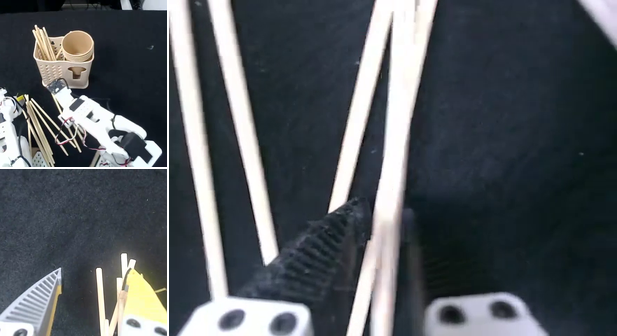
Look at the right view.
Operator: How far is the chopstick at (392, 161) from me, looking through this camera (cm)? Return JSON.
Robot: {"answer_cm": 11.6}
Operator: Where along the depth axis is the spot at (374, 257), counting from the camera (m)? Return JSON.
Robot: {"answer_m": 0.128}
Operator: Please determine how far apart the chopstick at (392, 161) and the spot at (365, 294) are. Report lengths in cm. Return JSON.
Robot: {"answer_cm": 5.9}
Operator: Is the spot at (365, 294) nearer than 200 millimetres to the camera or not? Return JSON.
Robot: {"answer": true}
